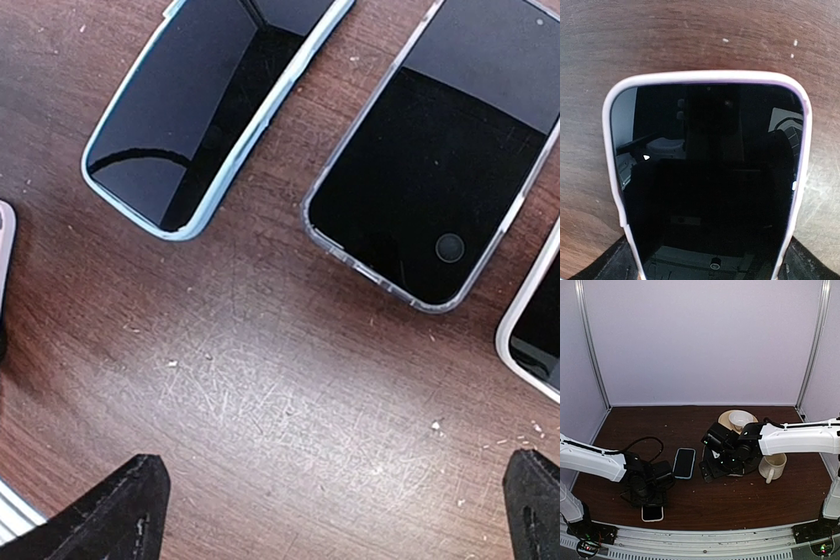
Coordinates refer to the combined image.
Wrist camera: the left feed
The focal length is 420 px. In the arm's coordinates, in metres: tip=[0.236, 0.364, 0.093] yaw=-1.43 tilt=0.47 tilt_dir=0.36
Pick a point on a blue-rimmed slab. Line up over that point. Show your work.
Blue-rimmed slab: at (217, 91)
Spot straight below the gripper: (355, 396)
Gap right in the image ≈ -0.055 m
Gap up in the image ≈ 0.133 m
Image right, in the arm's axes = (cos(yaw), sin(yaw)) = (cos(-1.43), sin(-1.43)) = (0.140, -0.990)
Image up, in the arm's axes = (-sin(yaw), cos(yaw)) = (0.990, 0.140)
Move = gap right * image right + gap up * image up = -0.055 * (0.140, -0.990) + 0.133 * (0.990, 0.140) = (0.124, 0.073) m
Goal = tip + move = (0.236, 0.364) + (0.124, 0.073) = (0.360, 0.437) m
Distance to move = sqrt(0.124^2 + 0.073^2) = 0.144 m
Already lined up (within 0.02 m)? 0.144 >= 0.02, so no
